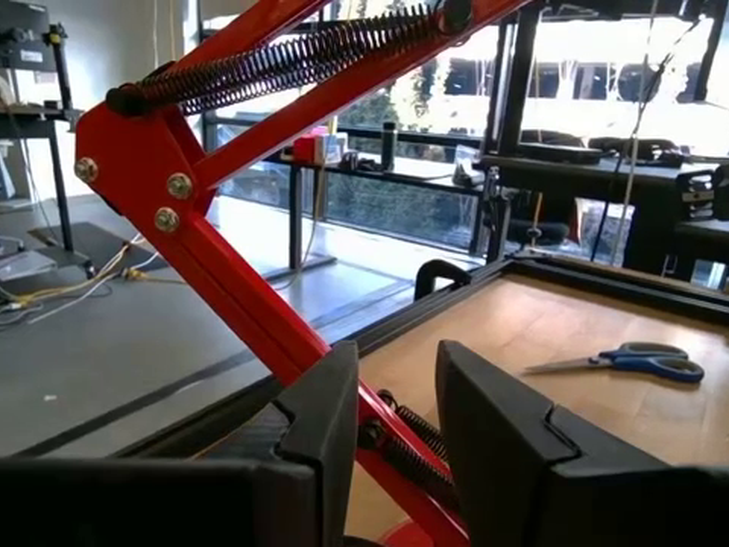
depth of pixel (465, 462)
3.8 inches

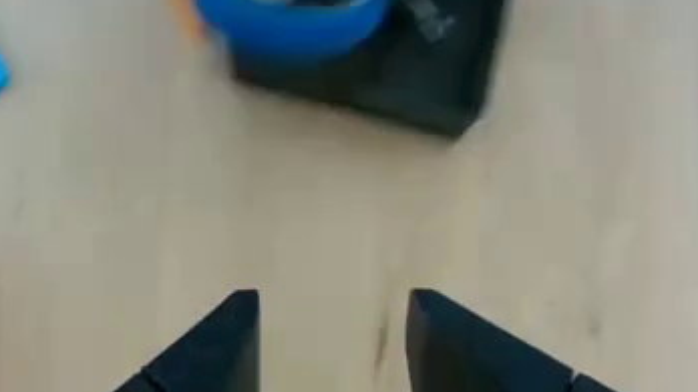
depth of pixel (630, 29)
12.6 inches

